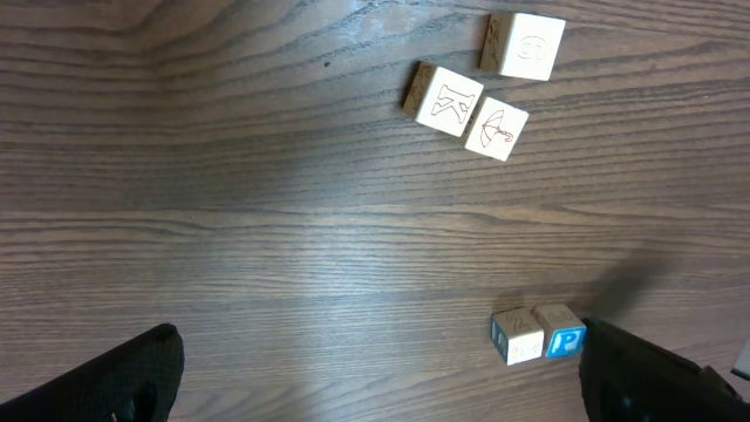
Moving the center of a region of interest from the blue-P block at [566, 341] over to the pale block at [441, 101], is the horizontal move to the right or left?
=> left
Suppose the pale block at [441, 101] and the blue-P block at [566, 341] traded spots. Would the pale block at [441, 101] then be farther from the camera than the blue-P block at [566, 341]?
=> yes
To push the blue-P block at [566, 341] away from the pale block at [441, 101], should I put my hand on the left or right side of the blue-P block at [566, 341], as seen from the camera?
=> left
